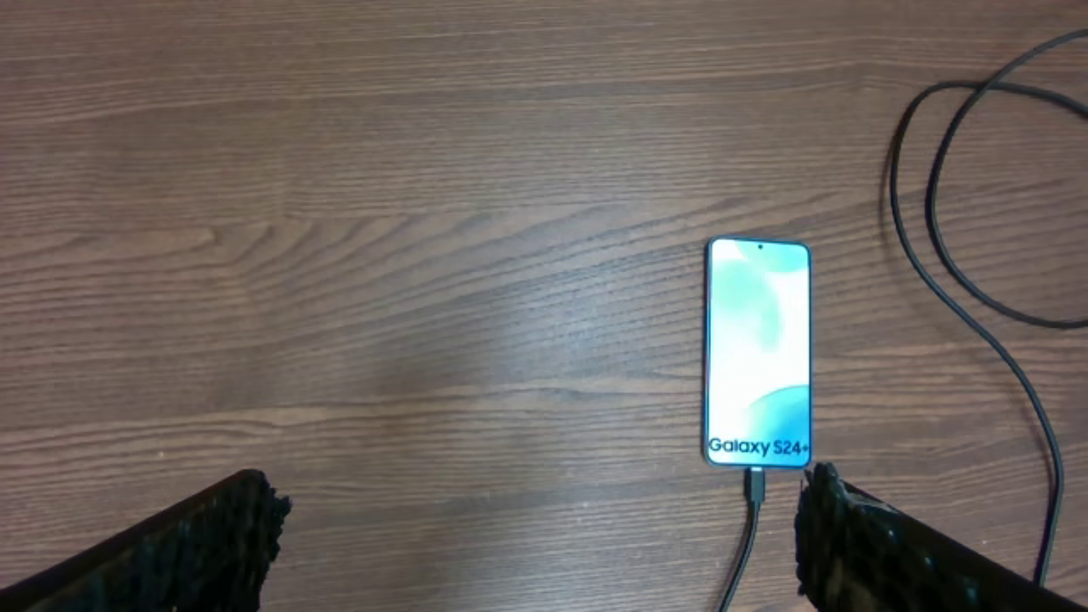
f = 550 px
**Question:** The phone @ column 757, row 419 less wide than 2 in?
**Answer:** No.

